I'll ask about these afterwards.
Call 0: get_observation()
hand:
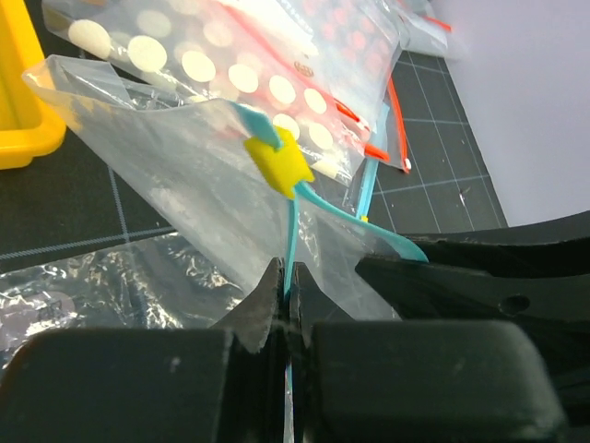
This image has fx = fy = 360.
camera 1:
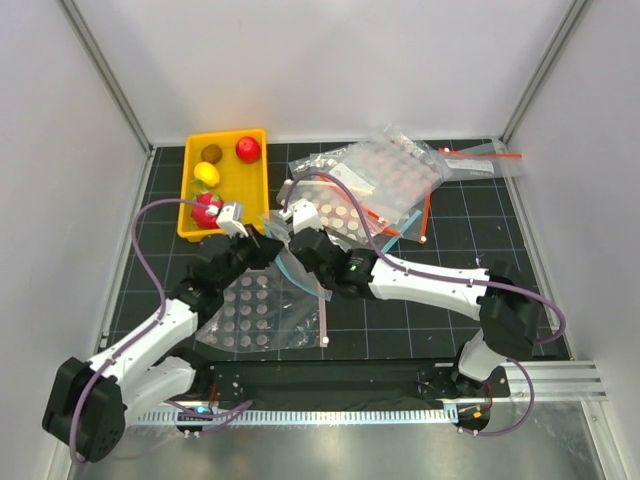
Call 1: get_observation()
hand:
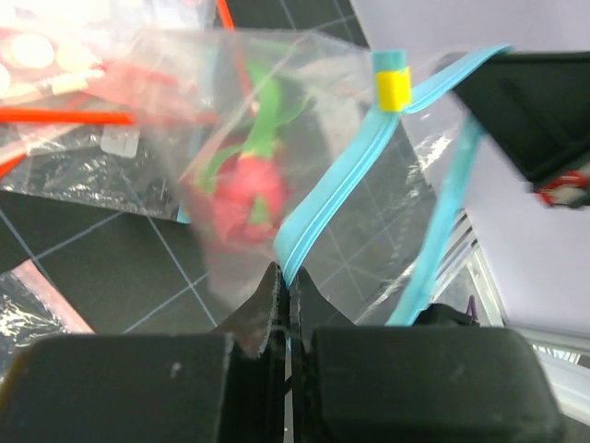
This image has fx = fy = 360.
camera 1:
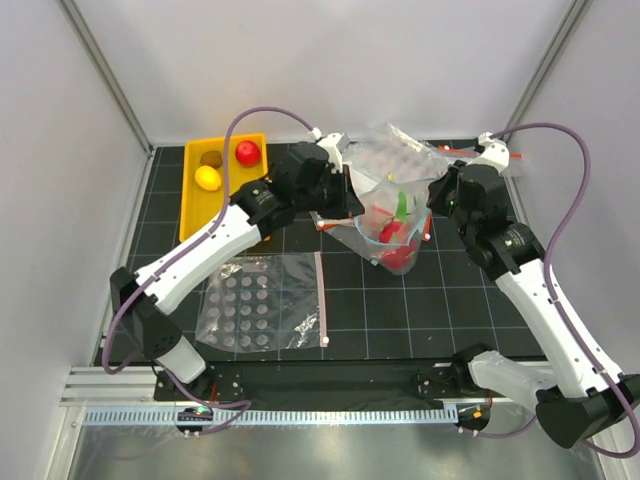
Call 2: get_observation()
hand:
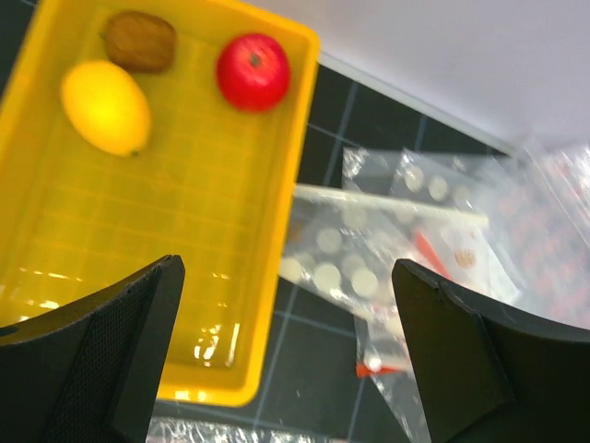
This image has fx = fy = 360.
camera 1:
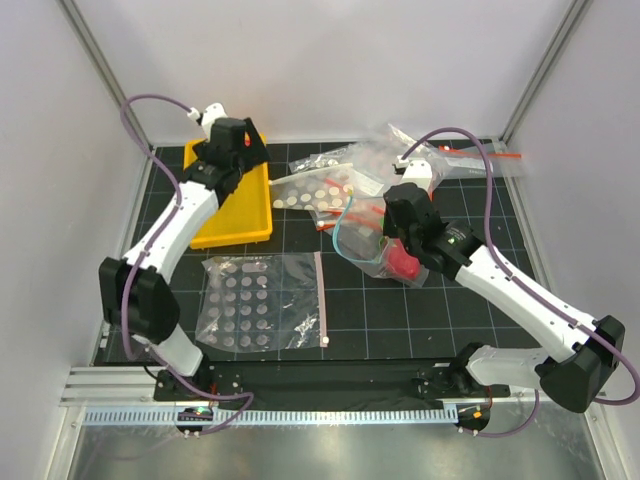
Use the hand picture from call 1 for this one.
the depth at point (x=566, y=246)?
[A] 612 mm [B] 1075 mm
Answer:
A
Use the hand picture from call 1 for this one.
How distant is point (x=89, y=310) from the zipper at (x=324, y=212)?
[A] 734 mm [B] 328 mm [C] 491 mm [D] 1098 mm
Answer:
B
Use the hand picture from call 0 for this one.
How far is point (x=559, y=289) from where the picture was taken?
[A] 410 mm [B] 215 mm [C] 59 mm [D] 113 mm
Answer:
D
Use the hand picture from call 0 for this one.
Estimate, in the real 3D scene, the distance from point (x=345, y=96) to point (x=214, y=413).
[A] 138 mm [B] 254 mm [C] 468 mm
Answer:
C
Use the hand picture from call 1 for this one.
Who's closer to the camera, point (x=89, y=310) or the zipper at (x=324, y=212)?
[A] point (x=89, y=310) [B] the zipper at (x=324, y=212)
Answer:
B
